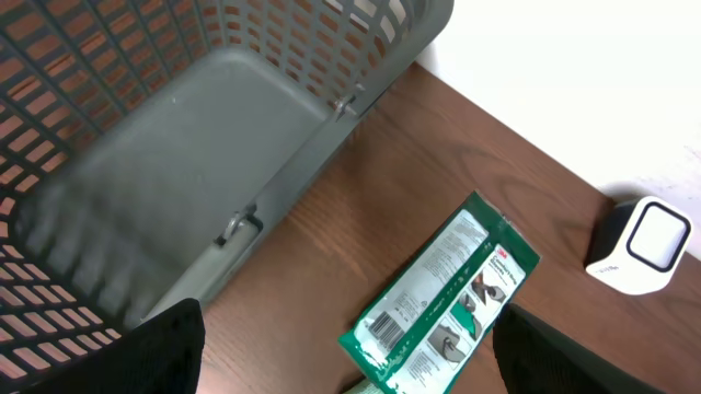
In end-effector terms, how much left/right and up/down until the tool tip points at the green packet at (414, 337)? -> 0.074 metres to the right and 0.266 metres down.
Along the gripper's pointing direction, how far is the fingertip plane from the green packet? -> 0.237 metres.
